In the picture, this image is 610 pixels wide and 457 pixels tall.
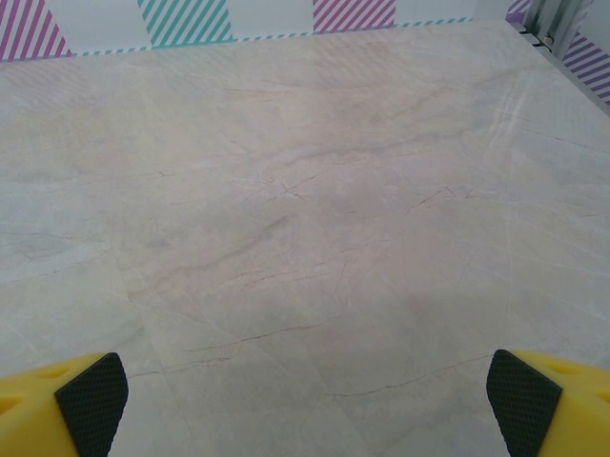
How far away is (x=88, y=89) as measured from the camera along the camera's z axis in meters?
0.332

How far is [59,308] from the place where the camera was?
0.628 ft

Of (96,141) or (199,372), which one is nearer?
(199,372)

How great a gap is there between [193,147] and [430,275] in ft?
0.603

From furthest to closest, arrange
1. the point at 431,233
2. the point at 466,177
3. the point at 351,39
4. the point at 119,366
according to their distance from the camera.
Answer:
the point at 351,39 → the point at 466,177 → the point at 431,233 → the point at 119,366

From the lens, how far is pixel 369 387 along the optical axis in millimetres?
160

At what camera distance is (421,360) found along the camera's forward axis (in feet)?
0.545

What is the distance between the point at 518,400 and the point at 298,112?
0.252m

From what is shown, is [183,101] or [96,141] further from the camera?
[183,101]

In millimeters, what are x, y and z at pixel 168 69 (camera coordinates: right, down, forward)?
(-123, -149, 346)

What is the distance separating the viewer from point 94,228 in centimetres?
22.5

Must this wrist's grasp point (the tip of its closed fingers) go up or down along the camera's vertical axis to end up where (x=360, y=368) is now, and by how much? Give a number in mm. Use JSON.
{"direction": "down", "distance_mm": 26}

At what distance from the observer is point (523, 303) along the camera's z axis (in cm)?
18.1

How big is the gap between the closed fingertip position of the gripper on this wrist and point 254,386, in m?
0.080

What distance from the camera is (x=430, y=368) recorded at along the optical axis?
163 mm

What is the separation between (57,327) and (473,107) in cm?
30.9

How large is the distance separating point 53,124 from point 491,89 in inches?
13.94

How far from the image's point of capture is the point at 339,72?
328 mm

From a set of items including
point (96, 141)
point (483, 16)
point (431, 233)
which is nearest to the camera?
point (431, 233)

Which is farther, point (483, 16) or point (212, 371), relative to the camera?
point (483, 16)

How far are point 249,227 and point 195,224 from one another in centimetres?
3.3

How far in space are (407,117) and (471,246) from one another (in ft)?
0.401

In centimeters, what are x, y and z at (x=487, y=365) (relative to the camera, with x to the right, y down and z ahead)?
(8.2, 5.9, 16.3)

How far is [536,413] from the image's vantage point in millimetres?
75

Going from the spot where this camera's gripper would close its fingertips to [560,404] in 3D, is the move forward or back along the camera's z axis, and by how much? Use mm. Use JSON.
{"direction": "back", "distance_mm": 25}

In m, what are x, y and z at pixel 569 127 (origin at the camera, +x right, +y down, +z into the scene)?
(0.192, -0.074, 0.265)

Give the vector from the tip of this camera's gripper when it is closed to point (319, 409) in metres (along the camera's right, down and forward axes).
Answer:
(0.007, 0.040, 0.062)
